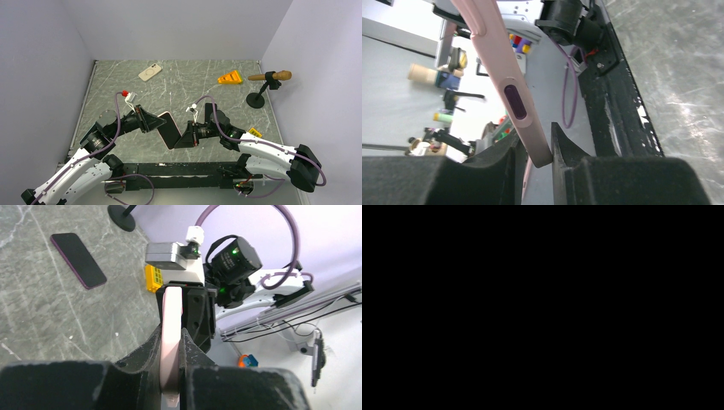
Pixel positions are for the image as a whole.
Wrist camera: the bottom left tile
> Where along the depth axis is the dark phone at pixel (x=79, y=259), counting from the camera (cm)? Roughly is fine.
45 cm.
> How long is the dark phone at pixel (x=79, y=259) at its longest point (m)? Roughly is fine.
0.15 m.
